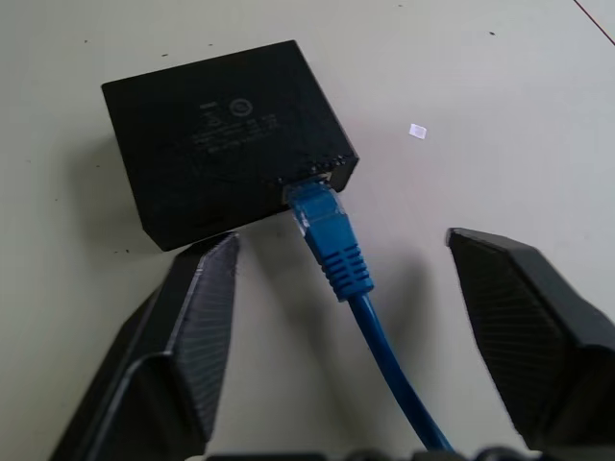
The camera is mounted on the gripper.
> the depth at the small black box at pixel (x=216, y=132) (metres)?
About 0.099 metres
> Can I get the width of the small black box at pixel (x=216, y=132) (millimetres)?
About 56 millimetres
